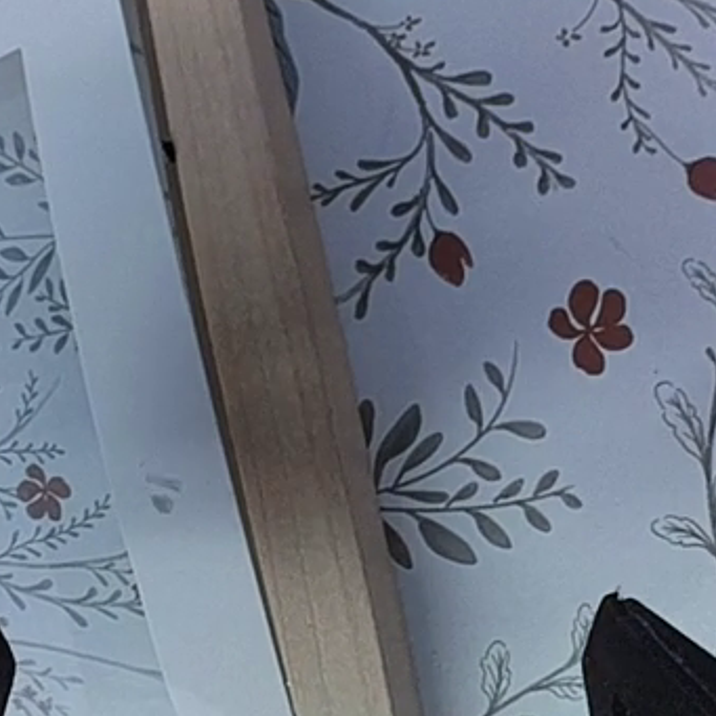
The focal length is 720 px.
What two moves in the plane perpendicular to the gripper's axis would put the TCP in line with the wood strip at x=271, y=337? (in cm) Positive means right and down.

-0.3, -2.9

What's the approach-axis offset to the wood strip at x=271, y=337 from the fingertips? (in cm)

4.4

